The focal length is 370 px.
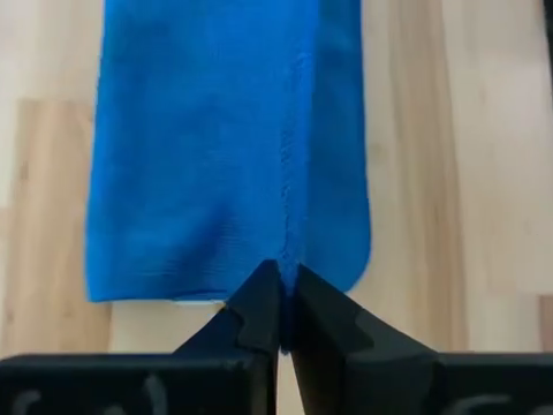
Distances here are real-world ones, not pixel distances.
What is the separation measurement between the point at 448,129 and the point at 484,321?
97 mm

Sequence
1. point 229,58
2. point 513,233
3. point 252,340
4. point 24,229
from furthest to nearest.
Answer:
point 513,233
point 229,58
point 24,229
point 252,340

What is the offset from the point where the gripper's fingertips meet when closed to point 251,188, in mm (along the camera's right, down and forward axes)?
(-12, -28, 52)

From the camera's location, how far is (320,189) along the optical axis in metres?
0.175

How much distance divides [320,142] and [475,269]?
0.329ft

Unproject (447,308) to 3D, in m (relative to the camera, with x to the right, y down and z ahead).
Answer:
(0.082, 0.049, 0.186)

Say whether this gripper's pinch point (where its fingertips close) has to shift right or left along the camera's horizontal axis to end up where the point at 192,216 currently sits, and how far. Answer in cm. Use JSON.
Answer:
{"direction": "left", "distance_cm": 3.7}

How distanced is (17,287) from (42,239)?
0.022 metres

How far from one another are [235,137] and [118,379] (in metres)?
0.139

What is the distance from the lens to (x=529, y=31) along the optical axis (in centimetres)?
21.9

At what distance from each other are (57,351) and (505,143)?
0.238 metres

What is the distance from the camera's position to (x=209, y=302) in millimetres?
160

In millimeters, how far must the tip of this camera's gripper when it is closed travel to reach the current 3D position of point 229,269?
52

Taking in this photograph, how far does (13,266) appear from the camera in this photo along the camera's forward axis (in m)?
0.145

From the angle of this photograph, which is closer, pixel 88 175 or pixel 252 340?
pixel 252 340

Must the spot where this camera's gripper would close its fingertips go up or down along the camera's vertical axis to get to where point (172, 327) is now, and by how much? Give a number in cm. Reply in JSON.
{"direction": "down", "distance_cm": 3.1}

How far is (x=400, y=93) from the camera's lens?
196 millimetres

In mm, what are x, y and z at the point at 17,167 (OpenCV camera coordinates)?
(-110, -17, 150)

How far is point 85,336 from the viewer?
0.148 metres

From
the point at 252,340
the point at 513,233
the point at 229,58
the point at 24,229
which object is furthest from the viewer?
the point at 513,233

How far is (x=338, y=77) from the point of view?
0.185 m

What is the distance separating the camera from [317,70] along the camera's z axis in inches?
7.14

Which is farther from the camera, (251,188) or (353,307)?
(251,188)

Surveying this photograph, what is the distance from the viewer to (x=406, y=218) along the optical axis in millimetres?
187

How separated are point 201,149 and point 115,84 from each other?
0.047 meters

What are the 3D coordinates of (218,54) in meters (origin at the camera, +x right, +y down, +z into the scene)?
(-0.027, -0.070, 0.169)

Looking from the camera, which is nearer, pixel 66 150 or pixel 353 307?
pixel 353 307
